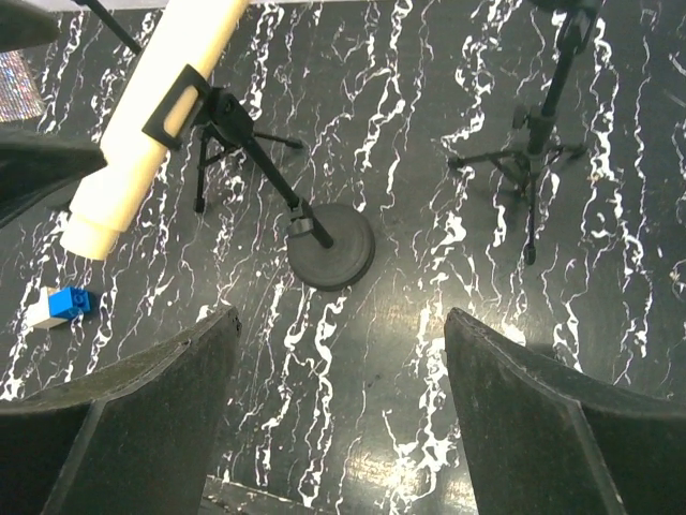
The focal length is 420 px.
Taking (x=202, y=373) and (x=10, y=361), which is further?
(x=10, y=361)

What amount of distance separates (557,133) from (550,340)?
0.840ft

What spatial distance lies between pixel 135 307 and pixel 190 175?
20.9cm

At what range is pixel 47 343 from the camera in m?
0.615

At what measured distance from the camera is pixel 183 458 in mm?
99

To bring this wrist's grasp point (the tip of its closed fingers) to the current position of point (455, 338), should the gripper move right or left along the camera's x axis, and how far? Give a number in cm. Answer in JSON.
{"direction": "right", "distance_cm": 3.7}

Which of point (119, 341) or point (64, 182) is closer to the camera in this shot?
point (64, 182)

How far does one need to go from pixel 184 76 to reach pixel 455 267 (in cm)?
37.2

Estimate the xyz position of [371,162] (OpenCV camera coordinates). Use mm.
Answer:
(38, -134, 568)

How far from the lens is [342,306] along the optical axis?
0.527 metres

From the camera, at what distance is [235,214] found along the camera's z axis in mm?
597

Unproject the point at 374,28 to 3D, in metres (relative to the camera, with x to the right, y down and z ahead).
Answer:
(0.046, -0.348, 0.624)

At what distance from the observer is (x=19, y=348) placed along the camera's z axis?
625 millimetres

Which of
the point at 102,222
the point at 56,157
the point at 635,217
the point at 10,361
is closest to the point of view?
the point at 56,157

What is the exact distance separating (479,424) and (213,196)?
0.569m

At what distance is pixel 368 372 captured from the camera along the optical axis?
49.9 cm

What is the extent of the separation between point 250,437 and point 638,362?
444 mm

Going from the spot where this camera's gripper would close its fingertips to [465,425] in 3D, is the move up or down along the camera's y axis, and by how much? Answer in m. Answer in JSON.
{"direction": "down", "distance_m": 0.028}

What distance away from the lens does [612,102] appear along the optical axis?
0.513 m

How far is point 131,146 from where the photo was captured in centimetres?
22.6

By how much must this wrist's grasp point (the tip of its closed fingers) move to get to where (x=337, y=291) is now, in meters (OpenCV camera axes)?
(-0.007, 0.018, 0.385)

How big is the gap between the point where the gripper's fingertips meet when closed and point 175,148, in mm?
156

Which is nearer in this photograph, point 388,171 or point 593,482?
point 593,482

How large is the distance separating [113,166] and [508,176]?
1.399 ft

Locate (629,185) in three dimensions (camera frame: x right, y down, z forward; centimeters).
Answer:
(33.3, -8.9, 48.4)

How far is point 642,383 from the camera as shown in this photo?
1.415 ft

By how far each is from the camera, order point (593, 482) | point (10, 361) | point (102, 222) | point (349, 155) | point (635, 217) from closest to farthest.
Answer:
point (593, 482) → point (102, 222) → point (635, 217) → point (349, 155) → point (10, 361)
